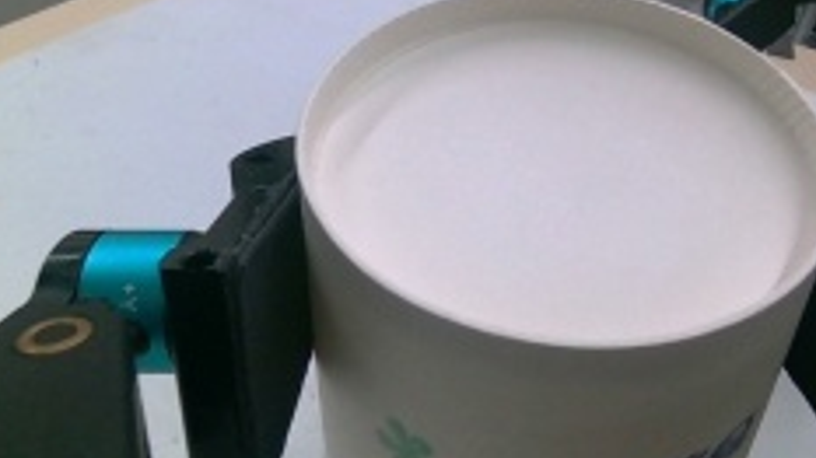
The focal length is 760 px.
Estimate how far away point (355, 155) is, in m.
0.088
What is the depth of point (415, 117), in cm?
9.3
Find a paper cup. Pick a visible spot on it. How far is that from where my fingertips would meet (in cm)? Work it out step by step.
Where the fingertips would meet: pixel (540, 223), depth ≈ 11.2 cm
Paper cup: pixel (569, 166), depth ≈ 8.9 cm
Forward = object depth - fingertip depth = 8.9 - 11.2 = -2.3 cm
Right of the fingertips ≈ 0.1 cm
Down from the fingertips ≈ -0.8 cm
Straight-line distance = √(forward² + right² + down²) = √((-2.3)² + 0.1² + (-0.8)²) = 2.4 cm
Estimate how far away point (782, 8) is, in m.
0.258
